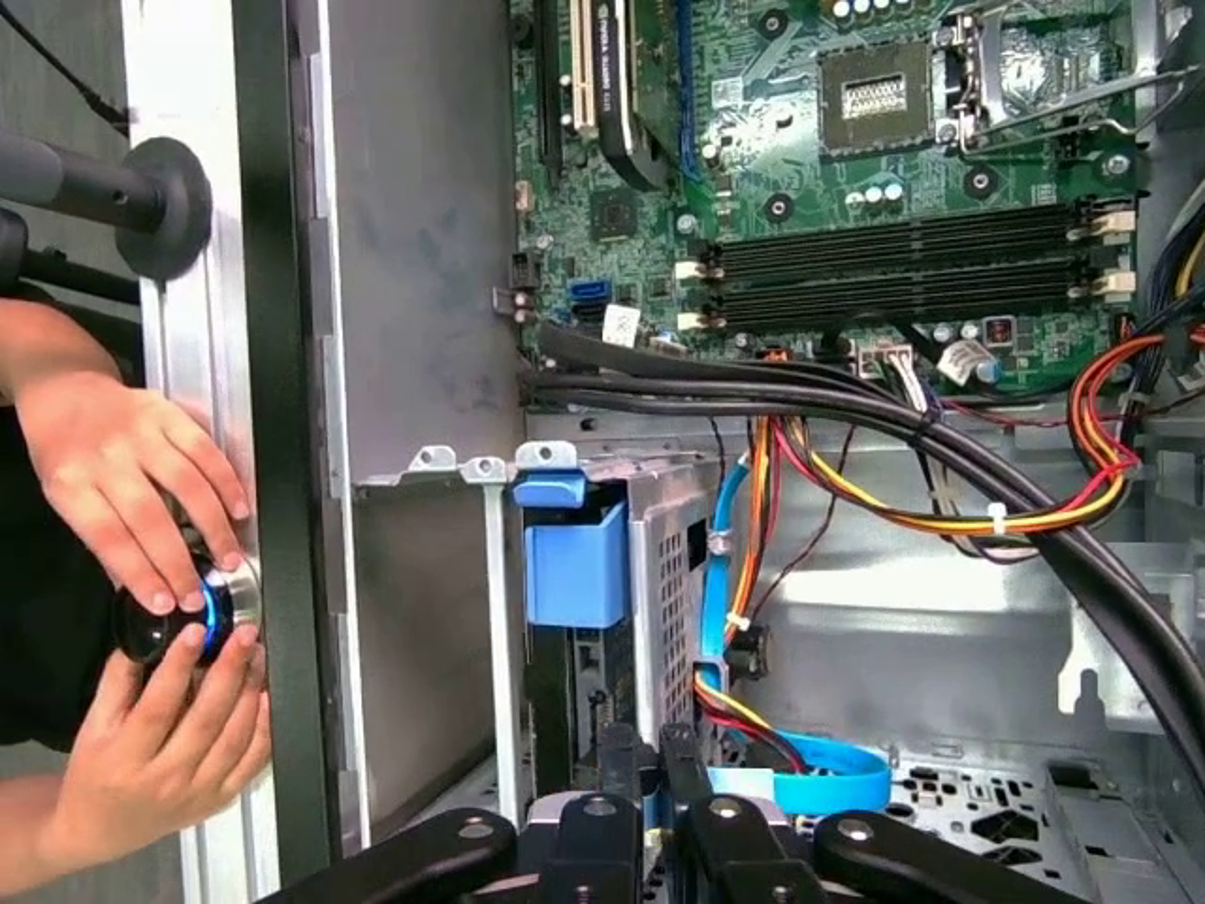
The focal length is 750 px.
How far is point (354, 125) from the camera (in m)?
0.248
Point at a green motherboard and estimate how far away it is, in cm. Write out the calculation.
Pixel: (825, 179)
Edge pixels: (516, 194), (1134, 194)
Apparent span = 1134 - 516 = 618 px
Physical span ≈ 24.2 cm
Distance = focal length * physical span / apparent span = 750 * 24.2 / 618 = 29.4 cm
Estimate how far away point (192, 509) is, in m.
0.405
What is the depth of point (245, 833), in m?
0.444
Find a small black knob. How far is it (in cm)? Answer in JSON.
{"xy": [144, 631], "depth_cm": 40.5}
